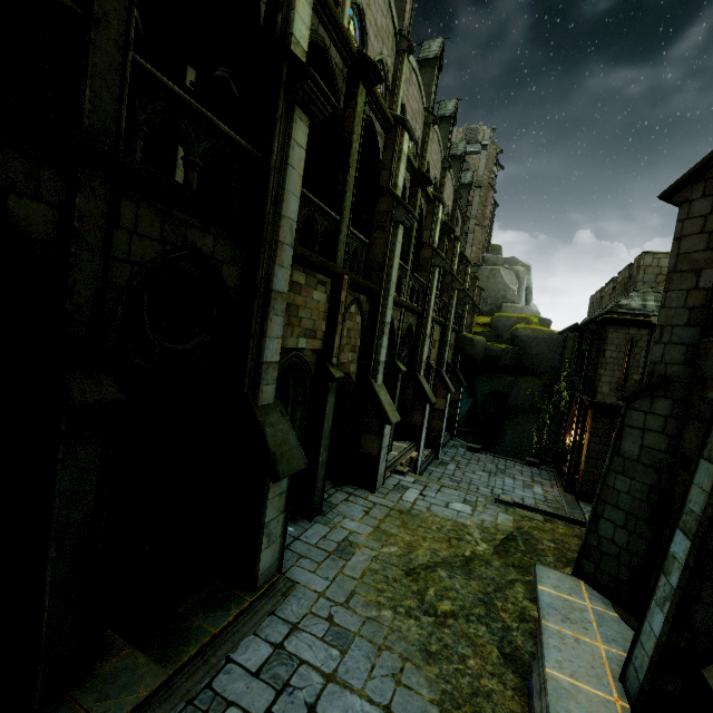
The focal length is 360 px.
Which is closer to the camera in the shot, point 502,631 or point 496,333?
point 502,631

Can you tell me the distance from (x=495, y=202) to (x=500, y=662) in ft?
164

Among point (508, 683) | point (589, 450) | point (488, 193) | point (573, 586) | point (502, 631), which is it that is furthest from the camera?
point (488, 193)

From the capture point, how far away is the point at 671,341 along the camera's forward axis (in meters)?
6.95

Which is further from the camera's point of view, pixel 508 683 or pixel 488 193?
pixel 488 193

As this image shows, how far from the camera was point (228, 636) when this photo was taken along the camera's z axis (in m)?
5.56

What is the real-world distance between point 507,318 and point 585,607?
1174 inches

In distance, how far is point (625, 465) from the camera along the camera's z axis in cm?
744

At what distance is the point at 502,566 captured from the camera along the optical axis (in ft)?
27.7

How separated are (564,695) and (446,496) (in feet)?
23.5

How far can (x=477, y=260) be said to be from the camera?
42.8m

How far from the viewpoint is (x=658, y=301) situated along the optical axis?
17547mm

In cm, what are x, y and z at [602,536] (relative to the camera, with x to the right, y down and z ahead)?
(532, 390, 772)

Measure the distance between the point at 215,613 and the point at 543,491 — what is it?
62.9ft

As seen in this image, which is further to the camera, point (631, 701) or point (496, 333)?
point (496, 333)

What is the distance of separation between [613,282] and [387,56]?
64.4 ft

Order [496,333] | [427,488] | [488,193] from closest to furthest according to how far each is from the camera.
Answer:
[427,488]
[496,333]
[488,193]

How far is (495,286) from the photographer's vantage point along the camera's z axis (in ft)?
132

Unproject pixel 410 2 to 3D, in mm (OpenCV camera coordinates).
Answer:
(2766, -18107, 18250)

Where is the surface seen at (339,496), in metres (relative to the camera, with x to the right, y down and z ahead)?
(-0.54, 4.40, 11.21)

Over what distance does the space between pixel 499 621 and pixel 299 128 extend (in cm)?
989

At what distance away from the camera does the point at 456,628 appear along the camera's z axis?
6.52 metres

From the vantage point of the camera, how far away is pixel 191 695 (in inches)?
187
